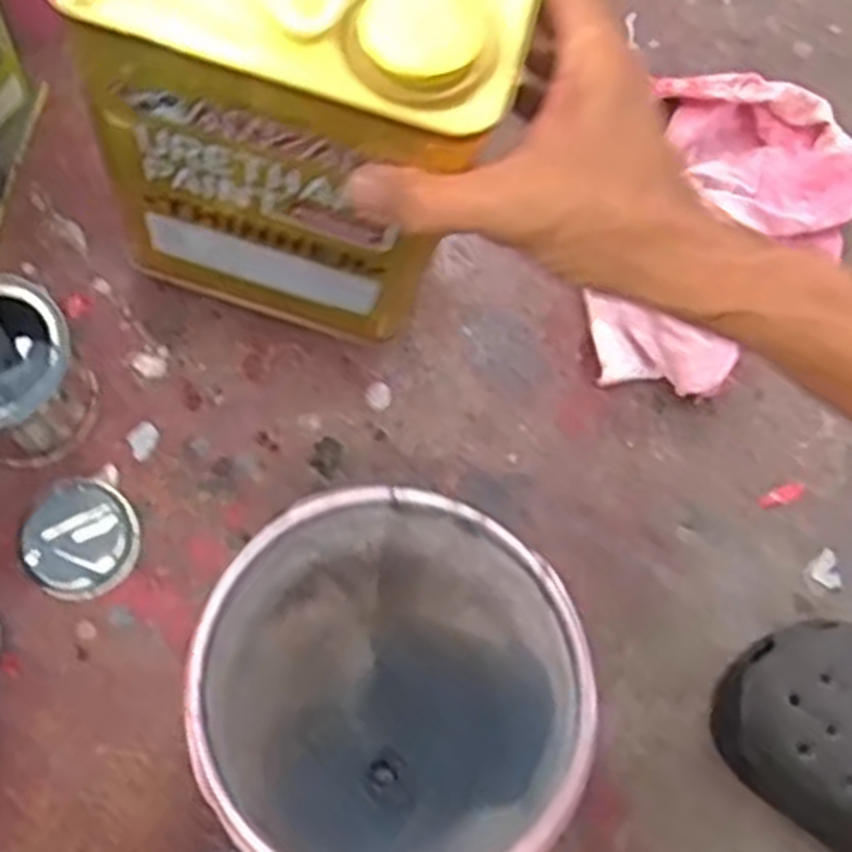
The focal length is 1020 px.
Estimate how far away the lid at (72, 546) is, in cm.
55.8
